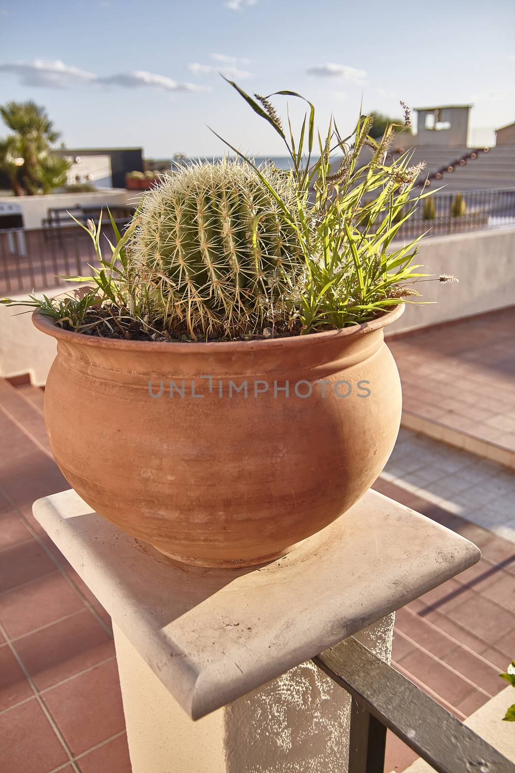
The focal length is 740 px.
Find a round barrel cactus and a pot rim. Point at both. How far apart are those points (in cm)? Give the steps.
Round barrel cactus: at (217, 247), depth ≈ 82.3 cm
Pot rim: at (212, 346), depth ≈ 74.3 cm
Offset across the image ≈ 11.4 cm
Depth offset = 82.3 - 74.3 = 8.0 cm
Distance = √(offset across the image² + depth offset²) = √(11.4² + 8.0²) = 13.9 cm
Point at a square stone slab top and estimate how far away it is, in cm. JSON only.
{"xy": [252, 601], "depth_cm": 87.0}
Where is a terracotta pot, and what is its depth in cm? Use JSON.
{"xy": [221, 436], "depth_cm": 76.7}
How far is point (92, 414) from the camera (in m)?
0.82
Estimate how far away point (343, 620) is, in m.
0.83
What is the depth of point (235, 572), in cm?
92.4
